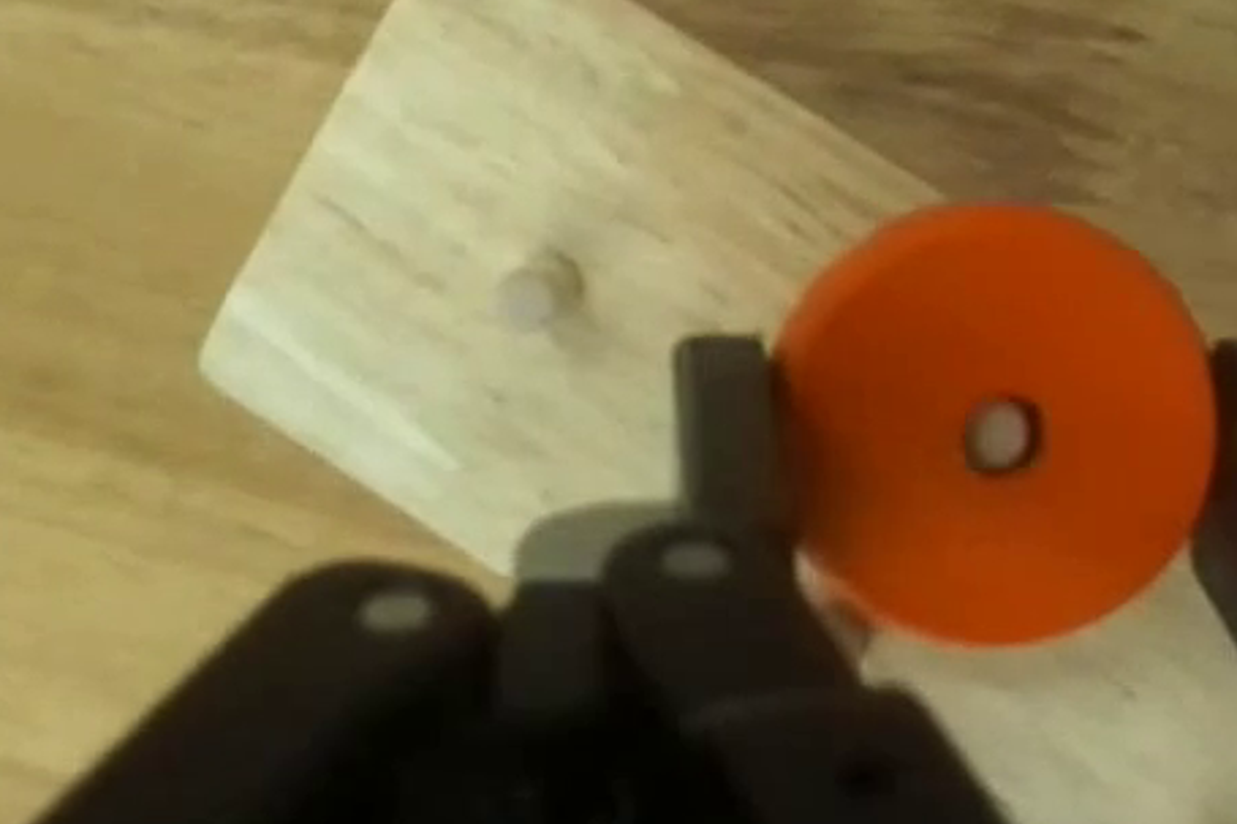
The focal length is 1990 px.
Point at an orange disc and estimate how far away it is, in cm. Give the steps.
Pixel: (985, 354)
Opposite edges: (972, 208), (1031, 639)
Size in pixels = √((1031 − 972)² + (639 − 208)²) = 435 px
True size ≈ 3.6 cm
Depth = focal length × true size ÷ size in pixels = 1990 × 3.6 ÷ 435 = 16.5 cm
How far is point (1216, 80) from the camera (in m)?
0.188
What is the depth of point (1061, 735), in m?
0.186
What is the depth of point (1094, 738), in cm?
18.5
